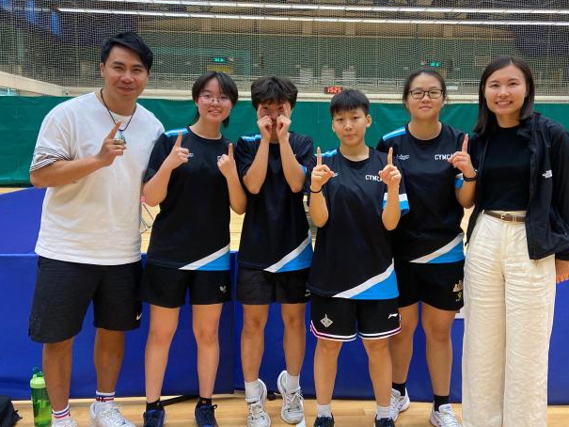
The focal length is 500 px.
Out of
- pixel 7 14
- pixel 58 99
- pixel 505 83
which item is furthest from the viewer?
pixel 7 14

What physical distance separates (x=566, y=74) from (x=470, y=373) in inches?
748

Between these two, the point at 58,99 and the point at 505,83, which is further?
the point at 58,99

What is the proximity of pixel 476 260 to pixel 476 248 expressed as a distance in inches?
2.0

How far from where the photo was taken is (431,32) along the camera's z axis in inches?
705

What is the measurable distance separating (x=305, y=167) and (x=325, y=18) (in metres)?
16.6

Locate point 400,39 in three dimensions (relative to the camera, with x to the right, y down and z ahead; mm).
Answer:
(4290, -6428, 17958)

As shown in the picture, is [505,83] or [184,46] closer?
[505,83]

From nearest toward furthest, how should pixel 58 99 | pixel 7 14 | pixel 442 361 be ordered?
pixel 442 361
pixel 58 99
pixel 7 14

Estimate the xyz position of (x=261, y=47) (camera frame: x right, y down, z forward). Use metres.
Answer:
(-0.81, -6.05, 17.87)

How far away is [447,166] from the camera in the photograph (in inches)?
87.8

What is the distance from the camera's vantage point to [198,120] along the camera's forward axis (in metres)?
2.35

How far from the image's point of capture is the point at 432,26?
17815 millimetres

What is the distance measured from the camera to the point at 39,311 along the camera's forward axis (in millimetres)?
2205

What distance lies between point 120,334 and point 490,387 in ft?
5.72

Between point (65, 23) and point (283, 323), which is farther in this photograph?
point (65, 23)

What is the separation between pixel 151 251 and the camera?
2352mm

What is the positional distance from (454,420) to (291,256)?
1137 mm

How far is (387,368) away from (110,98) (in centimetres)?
177

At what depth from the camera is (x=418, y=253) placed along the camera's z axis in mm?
2273

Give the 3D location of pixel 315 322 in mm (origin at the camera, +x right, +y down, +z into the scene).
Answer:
(142, 489, 2250)

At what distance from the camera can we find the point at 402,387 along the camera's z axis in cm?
254

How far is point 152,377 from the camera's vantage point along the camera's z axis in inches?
94.9
